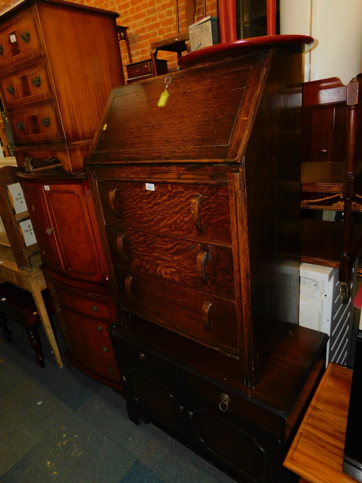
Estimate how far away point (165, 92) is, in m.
1.152
